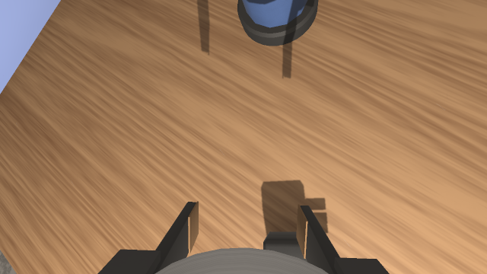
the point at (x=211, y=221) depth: 0.245 m
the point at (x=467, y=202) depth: 0.191 m
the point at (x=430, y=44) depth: 0.217 m
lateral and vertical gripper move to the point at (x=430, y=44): right: 0.176 m, up: 0.134 m
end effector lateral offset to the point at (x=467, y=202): right: 0.188 m
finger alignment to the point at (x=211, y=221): left: 0.040 m, down: 0.051 m
